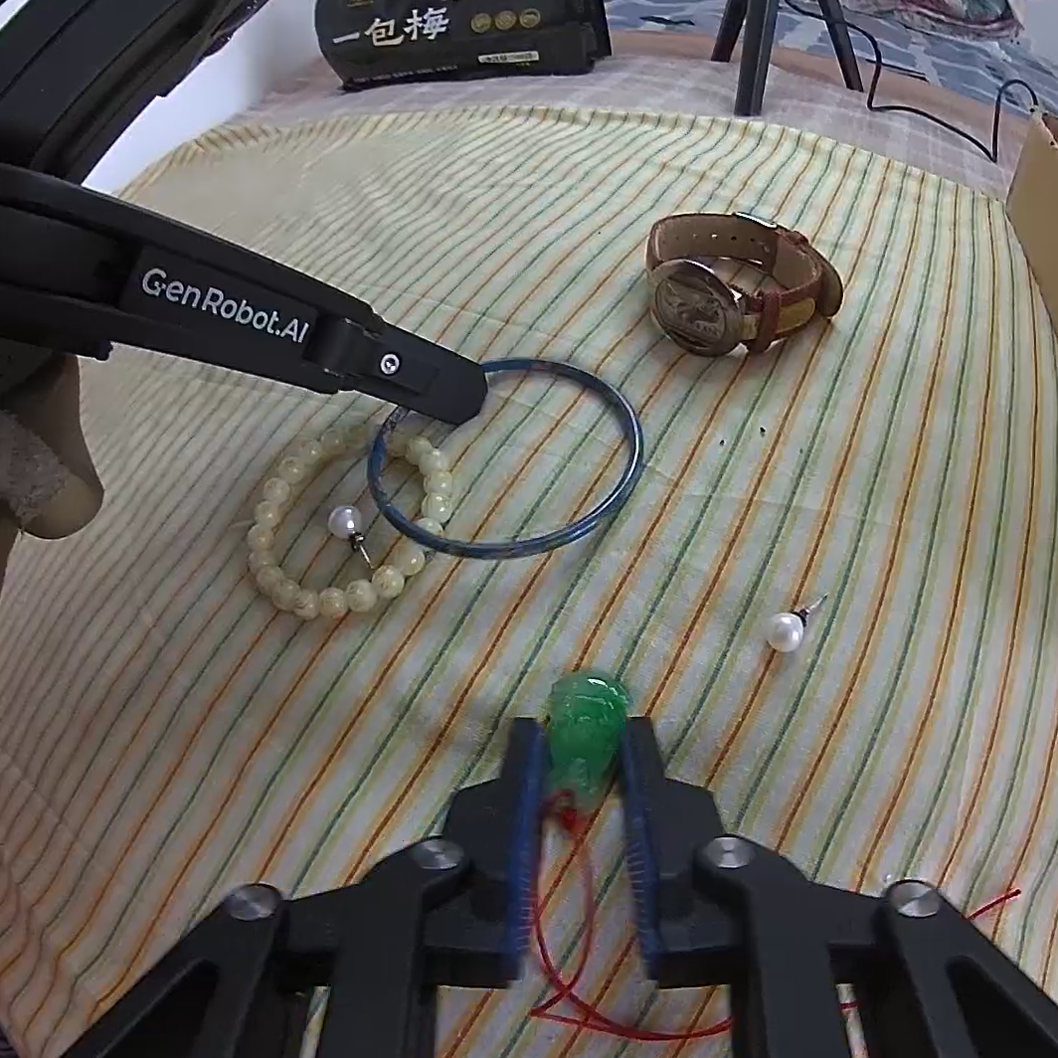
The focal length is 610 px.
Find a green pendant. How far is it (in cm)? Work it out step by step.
Pixel: (588, 712)
Opposite edges: (569, 803), (595, 672)
Apparent span = sqrt((595 - 569)^2 + (803 - 672)^2) = 134 px
True span: about 2.7 cm
Depth = focal length * true span / apparent span = 610 * 2.7 / 134 = 12.3 cm
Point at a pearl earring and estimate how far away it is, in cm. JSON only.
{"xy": [343, 519], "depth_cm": 14.6}
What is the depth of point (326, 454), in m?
0.162
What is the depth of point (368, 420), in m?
0.167
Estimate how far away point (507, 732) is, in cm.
12.3
